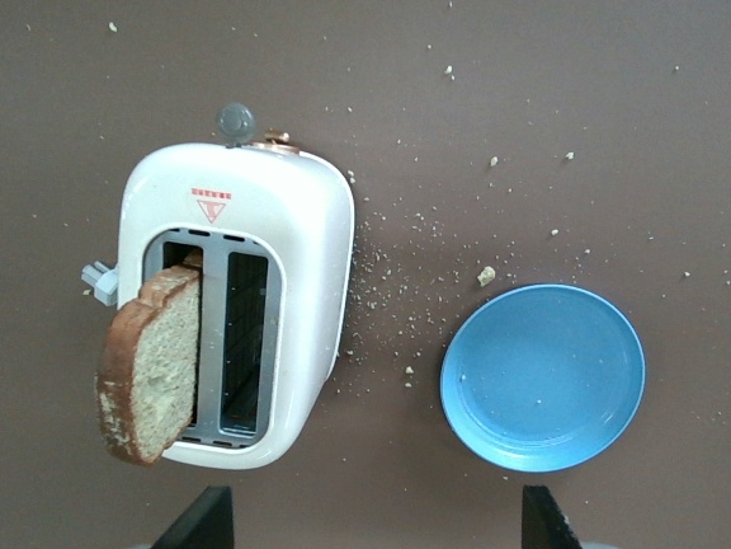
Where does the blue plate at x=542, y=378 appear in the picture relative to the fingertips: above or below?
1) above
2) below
1) above
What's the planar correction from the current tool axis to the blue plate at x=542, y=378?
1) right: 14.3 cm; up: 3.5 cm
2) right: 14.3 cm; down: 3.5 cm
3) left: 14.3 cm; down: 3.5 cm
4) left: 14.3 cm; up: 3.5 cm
2) right: 14.3 cm; down: 3.5 cm
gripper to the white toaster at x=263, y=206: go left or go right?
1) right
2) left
2) left
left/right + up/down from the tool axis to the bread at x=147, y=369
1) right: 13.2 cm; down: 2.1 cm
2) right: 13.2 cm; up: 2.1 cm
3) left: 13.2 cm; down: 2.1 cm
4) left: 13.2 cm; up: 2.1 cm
4) left: 13.2 cm; up: 2.1 cm
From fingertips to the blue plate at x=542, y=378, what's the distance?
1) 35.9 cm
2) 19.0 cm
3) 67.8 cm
1) 35.9 cm
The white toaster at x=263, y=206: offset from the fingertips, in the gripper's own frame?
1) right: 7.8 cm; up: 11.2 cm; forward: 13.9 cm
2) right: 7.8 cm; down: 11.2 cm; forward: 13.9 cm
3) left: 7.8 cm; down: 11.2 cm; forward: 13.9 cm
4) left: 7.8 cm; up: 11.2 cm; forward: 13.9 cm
4) left: 7.8 cm; up: 11.2 cm; forward: 13.9 cm
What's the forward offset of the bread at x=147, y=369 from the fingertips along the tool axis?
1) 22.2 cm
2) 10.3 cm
2) 10.3 cm
